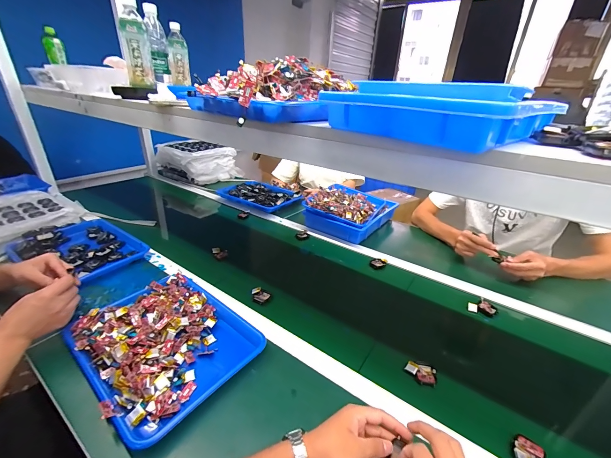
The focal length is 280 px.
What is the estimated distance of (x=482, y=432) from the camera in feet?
1.406

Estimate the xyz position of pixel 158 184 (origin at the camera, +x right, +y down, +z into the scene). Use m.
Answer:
(-0.736, -0.221, 1.399)

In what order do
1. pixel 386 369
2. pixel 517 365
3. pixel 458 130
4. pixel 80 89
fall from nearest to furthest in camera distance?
pixel 458 130, pixel 386 369, pixel 80 89, pixel 517 365

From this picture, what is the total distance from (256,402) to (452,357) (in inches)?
32.89

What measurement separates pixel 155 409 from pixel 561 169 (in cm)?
59.6

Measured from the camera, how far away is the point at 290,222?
1037mm

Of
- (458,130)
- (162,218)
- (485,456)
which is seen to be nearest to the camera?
(458,130)

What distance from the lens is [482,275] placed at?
2.726ft

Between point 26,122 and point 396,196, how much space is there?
2.380 m

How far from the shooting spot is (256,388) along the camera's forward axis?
47.6cm

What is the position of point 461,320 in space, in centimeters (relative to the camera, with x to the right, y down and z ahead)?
(57.0, 33.2, 102.1)

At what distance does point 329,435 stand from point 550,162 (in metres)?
0.397

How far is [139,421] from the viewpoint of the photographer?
41.5 cm

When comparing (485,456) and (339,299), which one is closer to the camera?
(485,456)

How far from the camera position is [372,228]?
989mm

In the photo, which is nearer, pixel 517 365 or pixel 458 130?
pixel 458 130

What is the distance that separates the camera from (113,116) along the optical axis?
2.980ft

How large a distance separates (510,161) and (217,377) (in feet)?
1.703

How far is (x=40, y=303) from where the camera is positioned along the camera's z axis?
18.96 inches

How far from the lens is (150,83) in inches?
28.47

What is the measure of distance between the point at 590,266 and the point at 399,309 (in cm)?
57.4

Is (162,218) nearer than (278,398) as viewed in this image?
No

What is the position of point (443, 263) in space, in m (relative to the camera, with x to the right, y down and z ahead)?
(0.443, 0.110, 0.895)
